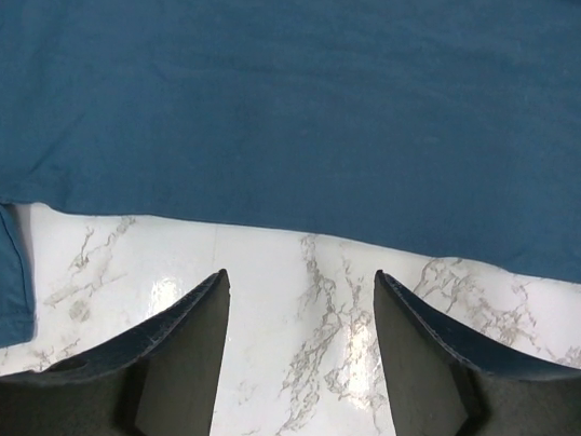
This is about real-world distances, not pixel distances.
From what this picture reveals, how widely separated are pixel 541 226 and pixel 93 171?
0.29 m

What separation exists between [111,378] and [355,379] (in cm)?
21.3

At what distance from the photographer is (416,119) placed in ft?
0.92

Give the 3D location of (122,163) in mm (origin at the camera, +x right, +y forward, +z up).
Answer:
(-107, 274, 35)

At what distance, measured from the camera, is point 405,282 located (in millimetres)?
264

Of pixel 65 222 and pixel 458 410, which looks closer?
pixel 458 410

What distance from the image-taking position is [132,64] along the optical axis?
28.7cm

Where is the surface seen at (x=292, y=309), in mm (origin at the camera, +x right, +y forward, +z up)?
(1, 261, -57)

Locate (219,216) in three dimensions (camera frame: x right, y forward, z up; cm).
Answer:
(-4.5, 27.0, 0.1)

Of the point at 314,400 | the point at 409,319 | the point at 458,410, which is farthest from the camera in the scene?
the point at 314,400

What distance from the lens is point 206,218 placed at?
269 millimetres

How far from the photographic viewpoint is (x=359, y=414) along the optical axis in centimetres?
25.0

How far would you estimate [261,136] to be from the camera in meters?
0.28

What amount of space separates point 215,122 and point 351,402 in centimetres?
19.6

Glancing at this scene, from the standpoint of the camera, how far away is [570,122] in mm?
280

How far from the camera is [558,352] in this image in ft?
0.84

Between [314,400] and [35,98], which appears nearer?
[314,400]

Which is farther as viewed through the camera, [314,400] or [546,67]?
[546,67]

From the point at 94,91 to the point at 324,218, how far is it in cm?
17.4

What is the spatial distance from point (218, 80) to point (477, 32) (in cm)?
18.3

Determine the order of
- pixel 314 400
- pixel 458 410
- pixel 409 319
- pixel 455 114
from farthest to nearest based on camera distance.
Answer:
pixel 455 114 → pixel 314 400 → pixel 409 319 → pixel 458 410

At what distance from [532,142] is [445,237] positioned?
3.57 inches

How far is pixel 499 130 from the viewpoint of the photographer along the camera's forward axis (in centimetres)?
27.9
